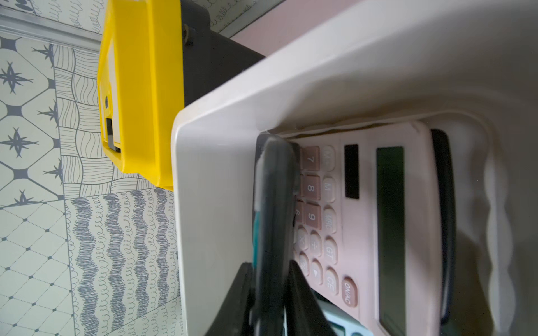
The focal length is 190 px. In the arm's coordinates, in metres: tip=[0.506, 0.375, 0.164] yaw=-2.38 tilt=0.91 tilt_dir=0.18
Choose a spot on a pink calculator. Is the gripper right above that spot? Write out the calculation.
Pink calculator: pixel (349, 218)
Spot straight below the gripper: (324, 241)
Offset right in the image ≈ 0.019 m
Offset up in the image ≈ 0.020 m
Image right, in the arm's axes = (cos(yaw), sin(yaw)) = (cos(-2.38), sin(-2.38)) = (-0.724, -0.690)
Image up, in the arm's axes = (-sin(yaw), cos(yaw)) = (0.690, -0.724)
Move = offset right · image right + offset up · image up = 0.019 · (-0.724, -0.690) + 0.020 · (0.690, -0.724) = (0.000, -0.028) m
New position = tip + move = (0.506, 0.375) + (0.000, -0.028) = (0.506, 0.347) m
Distance to move = √(0.000² + (-0.028)²) = 0.028 m
Lined up (within 0.02 m)? 0.028 ≥ 0.02, so no
